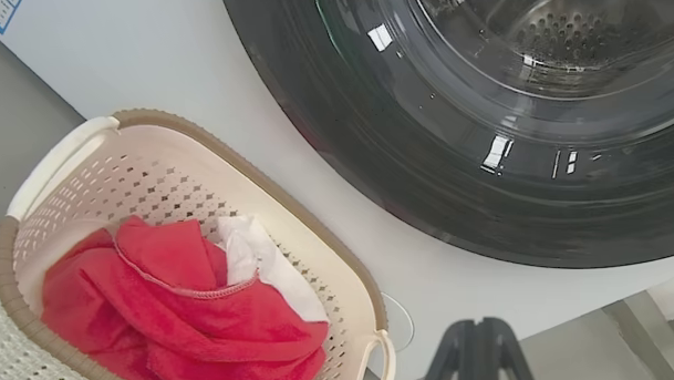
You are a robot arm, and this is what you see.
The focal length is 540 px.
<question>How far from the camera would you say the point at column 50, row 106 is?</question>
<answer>Around 632 millimetres.</answer>
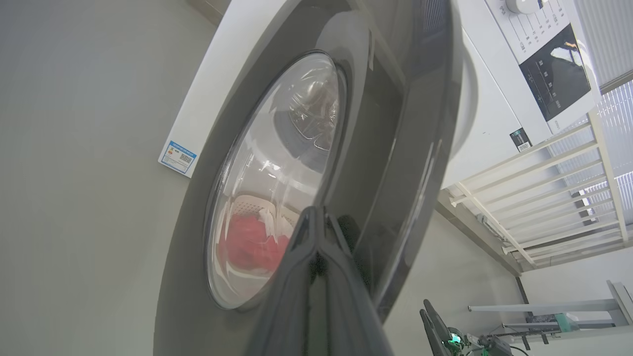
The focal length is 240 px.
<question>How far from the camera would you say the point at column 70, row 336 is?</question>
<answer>Around 444 millimetres.</answer>
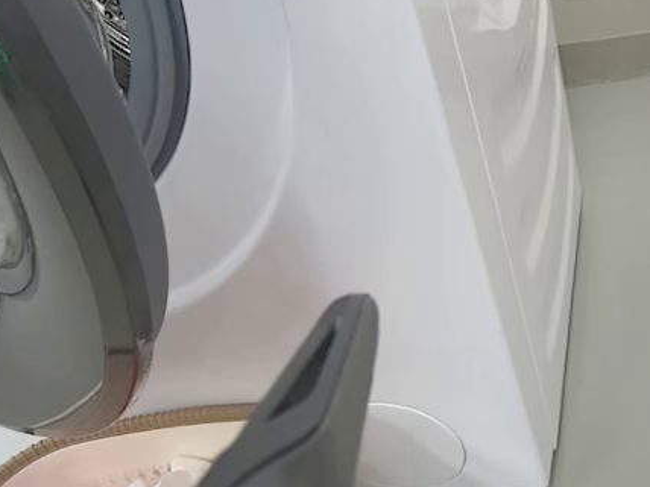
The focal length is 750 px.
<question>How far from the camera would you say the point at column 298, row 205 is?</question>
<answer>Around 480 millimetres.</answer>
